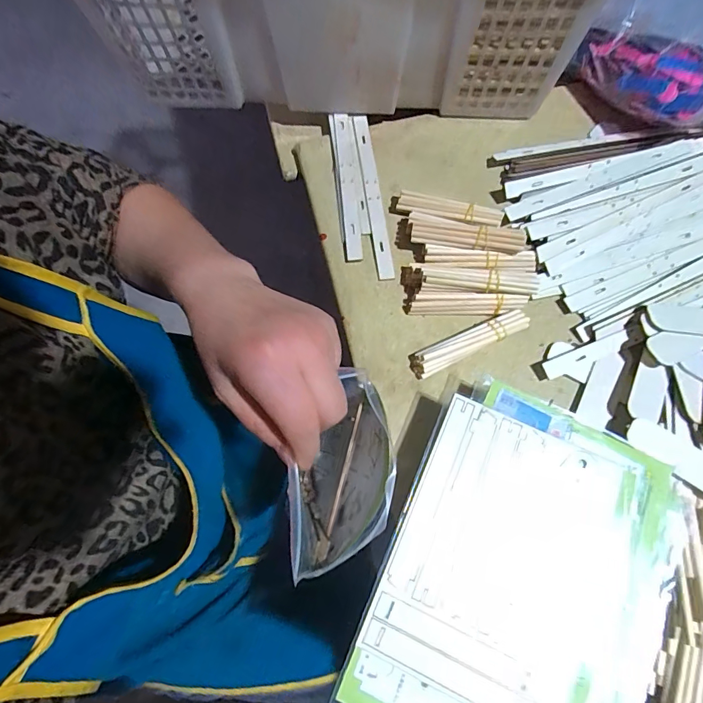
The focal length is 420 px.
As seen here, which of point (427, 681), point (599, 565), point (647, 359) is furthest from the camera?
point (647, 359)

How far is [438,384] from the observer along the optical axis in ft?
1.201

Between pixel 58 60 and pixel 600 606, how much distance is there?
65.4 centimetres

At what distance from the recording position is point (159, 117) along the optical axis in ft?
1.511

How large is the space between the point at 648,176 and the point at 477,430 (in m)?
0.317

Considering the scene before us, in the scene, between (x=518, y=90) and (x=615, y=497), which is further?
(x=518, y=90)

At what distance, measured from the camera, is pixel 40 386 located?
0.768ft

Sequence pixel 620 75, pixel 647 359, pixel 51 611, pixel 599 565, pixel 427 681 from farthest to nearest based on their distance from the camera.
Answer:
pixel 620 75 > pixel 647 359 > pixel 599 565 > pixel 427 681 > pixel 51 611

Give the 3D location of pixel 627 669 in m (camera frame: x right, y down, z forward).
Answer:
(0.181, 0.209, 0.276)

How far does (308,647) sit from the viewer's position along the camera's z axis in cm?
48.6

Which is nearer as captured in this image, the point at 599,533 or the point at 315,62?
the point at 599,533

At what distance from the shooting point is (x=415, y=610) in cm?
27.1

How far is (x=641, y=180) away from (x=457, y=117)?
0.644ft

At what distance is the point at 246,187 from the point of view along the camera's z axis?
1.625ft

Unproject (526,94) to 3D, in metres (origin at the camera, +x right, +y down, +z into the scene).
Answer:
(0.180, -0.265, 0.434)

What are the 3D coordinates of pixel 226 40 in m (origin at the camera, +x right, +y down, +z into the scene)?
(-0.112, -0.278, 0.377)

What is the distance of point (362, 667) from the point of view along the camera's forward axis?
26.4 centimetres

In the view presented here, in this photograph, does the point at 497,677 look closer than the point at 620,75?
Yes

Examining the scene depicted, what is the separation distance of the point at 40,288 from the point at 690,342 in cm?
48.0

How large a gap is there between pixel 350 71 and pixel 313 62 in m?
0.035

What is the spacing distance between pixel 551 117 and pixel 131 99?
0.444 metres

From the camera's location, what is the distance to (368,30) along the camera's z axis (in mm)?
357

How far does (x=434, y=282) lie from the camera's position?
1.219 feet
